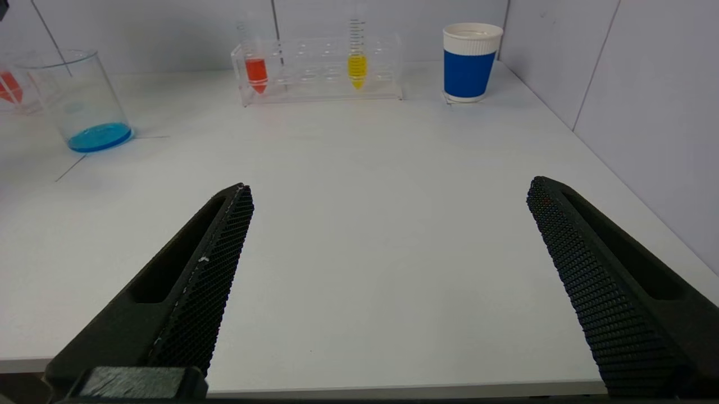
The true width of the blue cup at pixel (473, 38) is 6.3 centimeters.
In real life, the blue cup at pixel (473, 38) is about 10.7 centimeters long.
